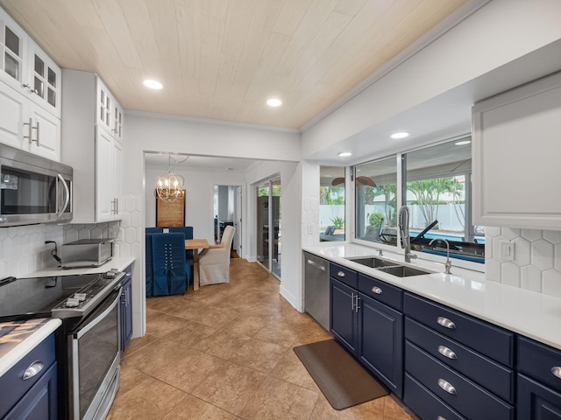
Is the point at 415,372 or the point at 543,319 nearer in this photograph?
the point at 543,319

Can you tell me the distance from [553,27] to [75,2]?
221 centimetres

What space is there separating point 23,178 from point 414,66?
2.43 metres

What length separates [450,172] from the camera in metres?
2.31

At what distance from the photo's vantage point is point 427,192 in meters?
2.56

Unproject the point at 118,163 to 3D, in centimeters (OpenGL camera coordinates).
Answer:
(-163, 47, -259)

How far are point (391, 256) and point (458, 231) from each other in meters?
0.70

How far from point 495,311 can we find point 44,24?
292 cm

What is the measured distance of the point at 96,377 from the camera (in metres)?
1.57

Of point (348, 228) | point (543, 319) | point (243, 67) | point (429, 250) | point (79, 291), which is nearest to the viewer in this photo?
point (543, 319)

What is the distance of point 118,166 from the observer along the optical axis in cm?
260

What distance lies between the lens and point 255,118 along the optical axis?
299 cm

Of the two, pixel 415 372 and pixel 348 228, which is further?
pixel 348 228

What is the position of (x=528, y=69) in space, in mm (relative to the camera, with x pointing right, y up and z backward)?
(1198, 681, -1245)

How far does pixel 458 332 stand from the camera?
1385 mm

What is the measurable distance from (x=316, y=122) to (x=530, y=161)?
6.69 ft

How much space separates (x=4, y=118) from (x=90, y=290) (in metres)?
1.07

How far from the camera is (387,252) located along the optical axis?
2.98m

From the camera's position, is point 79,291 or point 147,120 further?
point 147,120

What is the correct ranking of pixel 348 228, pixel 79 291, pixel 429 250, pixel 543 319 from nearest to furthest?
pixel 543 319 < pixel 79 291 < pixel 429 250 < pixel 348 228

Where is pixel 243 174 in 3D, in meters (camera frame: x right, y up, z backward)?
(-1.01, 0.96, -6.95)

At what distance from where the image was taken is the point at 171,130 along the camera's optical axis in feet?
9.57

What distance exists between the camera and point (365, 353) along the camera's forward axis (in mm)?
2139
